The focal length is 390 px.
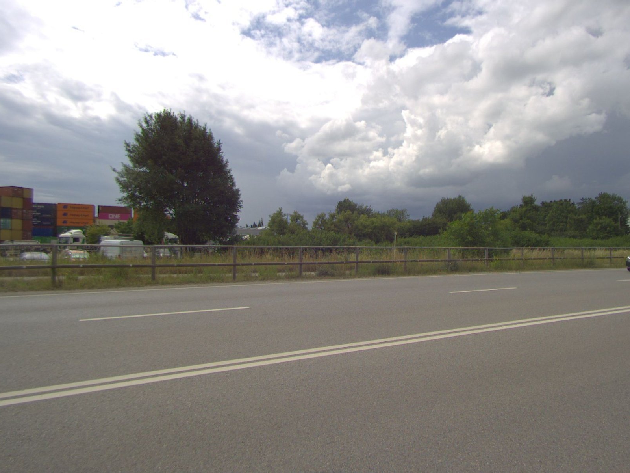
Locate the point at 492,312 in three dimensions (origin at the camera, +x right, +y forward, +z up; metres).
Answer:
(3.63, 7.85, -1.49)

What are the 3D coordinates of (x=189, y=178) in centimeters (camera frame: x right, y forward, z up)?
(-1079, 3360, 479)

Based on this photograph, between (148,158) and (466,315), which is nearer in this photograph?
(466,315)

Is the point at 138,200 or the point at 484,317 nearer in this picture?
the point at 484,317

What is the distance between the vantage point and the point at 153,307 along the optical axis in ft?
26.2

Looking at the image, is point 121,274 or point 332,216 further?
point 332,216

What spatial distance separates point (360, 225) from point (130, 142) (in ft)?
91.7

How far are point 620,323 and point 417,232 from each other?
44417 millimetres

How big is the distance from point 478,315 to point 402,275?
287 inches

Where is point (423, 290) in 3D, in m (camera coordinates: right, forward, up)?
(3.01, 10.73, -1.45)

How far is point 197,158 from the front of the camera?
33.3 metres

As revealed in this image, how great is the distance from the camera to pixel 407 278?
13588mm

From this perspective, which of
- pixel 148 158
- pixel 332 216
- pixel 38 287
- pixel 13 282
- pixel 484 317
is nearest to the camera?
pixel 484 317

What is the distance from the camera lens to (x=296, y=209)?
41.0 m

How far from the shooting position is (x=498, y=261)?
65.0ft

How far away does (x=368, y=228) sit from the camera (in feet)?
163

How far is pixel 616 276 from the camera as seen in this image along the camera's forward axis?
15263mm

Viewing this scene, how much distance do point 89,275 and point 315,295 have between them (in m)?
7.82

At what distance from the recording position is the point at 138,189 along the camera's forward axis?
109 feet

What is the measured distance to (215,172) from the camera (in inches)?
1441

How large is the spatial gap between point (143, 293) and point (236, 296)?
2.35 m

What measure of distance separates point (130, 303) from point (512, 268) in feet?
53.9

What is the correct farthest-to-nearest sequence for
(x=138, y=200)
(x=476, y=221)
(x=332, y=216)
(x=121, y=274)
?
(x=332, y=216) > (x=138, y=200) > (x=476, y=221) > (x=121, y=274)
